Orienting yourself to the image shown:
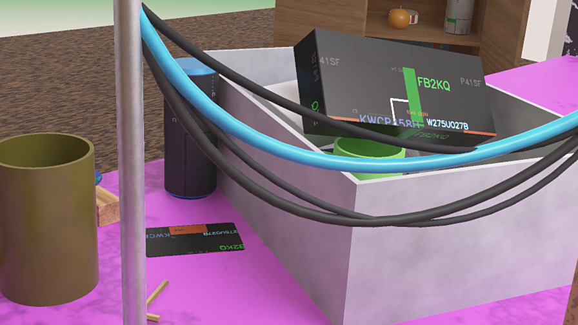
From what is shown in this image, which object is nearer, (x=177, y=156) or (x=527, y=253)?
(x=527, y=253)

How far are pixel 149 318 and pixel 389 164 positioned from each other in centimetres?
24.5

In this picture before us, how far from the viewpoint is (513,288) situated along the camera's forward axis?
60.0 centimetres

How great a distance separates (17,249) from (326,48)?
297 millimetres

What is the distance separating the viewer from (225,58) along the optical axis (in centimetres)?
83.0

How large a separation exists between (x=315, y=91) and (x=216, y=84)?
0.407 feet

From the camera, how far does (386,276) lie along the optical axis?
0.54 m

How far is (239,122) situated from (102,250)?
1.063ft

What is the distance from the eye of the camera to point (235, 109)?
27.52 inches

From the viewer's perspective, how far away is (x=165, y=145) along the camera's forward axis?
28.77 inches

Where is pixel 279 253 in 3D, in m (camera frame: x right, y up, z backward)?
(-0.008, -0.078, -0.635)

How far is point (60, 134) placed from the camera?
1.896ft

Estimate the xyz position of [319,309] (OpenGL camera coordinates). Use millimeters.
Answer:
(24, -113, -571)

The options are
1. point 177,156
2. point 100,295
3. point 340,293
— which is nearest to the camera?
point 340,293

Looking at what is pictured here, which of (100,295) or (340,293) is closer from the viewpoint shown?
(340,293)

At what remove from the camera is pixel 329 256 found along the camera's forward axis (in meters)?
0.55

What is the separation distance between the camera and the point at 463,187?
537 millimetres

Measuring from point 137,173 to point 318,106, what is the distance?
294 millimetres

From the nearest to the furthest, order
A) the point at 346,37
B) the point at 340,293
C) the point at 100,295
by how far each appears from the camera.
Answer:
the point at 340,293, the point at 100,295, the point at 346,37

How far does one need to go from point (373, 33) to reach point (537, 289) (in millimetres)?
1519

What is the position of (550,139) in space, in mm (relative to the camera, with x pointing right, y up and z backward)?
(146, 13, -413)

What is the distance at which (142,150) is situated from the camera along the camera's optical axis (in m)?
0.35
